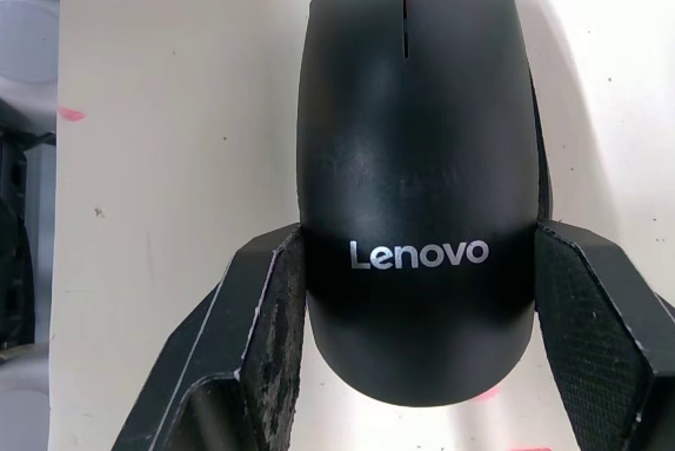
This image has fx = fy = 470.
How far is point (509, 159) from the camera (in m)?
0.092
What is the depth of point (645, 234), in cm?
12.7
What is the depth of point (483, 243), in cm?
8.6
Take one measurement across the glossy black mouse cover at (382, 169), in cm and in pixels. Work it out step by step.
Physical size ~ 5.2 cm
Edges: (298, 169), (538, 169)
Size in the image = 538 - 298 = 240 px
